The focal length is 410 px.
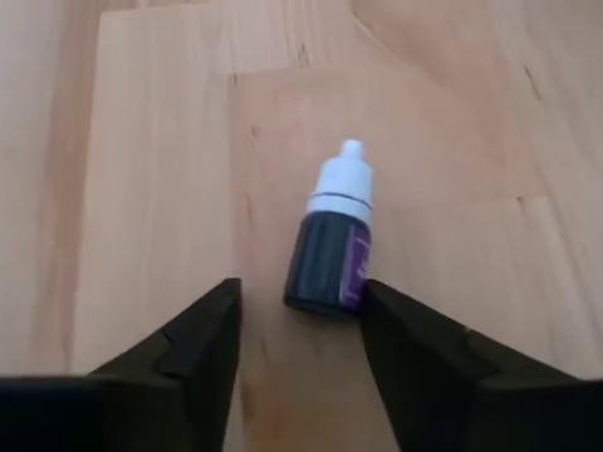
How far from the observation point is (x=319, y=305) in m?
0.094

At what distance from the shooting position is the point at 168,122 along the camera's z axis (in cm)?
12.1

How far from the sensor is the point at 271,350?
0.104m

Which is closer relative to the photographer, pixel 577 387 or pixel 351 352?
pixel 577 387

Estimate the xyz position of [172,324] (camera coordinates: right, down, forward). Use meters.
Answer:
(-0.025, 0.019, 0.076)

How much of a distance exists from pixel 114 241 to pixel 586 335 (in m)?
0.126

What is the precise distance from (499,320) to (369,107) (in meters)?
0.069

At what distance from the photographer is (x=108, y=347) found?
101 millimetres

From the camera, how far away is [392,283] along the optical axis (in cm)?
10.9

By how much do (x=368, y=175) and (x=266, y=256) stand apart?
3.5 centimetres

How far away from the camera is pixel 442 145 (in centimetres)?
12.2

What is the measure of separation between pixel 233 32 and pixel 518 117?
92 millimetres

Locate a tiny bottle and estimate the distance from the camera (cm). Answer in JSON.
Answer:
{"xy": [336, 245], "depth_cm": 9.7}

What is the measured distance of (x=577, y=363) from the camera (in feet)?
0.344

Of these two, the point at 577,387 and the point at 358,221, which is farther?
the point at 358,221

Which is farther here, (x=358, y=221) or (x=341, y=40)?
(x=341, y=40)

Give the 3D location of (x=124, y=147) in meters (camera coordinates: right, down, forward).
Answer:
(-0.053, -0.024, 0.118)

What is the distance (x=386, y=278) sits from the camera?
109 millimetres
